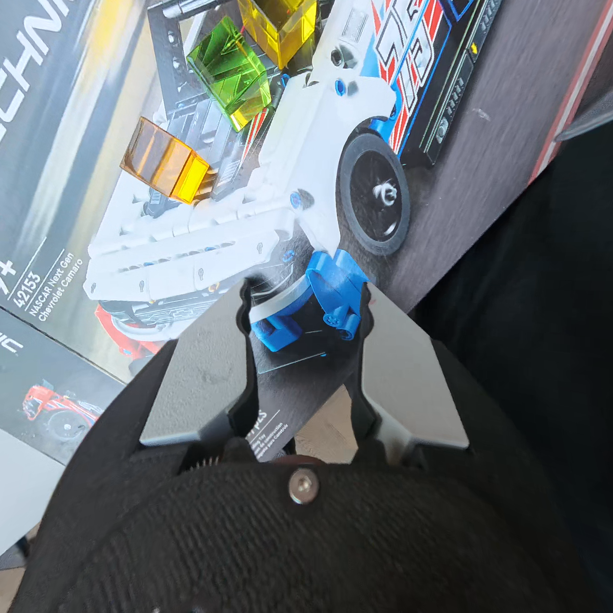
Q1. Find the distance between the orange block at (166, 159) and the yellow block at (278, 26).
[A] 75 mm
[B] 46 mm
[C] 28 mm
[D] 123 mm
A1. A

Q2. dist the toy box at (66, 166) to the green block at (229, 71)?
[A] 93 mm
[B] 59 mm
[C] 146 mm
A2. A

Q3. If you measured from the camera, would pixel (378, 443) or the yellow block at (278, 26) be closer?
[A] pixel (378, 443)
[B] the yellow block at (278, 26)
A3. A

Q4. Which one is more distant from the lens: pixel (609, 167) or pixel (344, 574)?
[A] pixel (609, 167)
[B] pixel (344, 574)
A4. A

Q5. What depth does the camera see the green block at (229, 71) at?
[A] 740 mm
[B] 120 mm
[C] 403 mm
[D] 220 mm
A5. B

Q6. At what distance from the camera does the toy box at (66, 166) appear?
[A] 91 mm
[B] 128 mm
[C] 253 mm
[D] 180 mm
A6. B

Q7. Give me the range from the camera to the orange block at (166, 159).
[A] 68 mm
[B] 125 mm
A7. B

